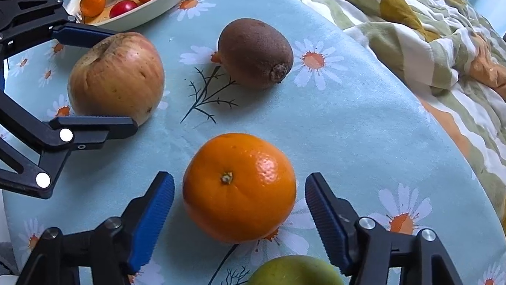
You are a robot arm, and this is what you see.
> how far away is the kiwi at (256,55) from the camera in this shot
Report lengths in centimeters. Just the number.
14.9
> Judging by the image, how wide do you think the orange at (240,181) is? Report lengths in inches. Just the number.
2.1
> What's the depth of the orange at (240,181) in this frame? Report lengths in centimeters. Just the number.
9.8
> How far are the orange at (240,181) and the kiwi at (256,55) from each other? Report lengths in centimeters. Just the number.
8.6
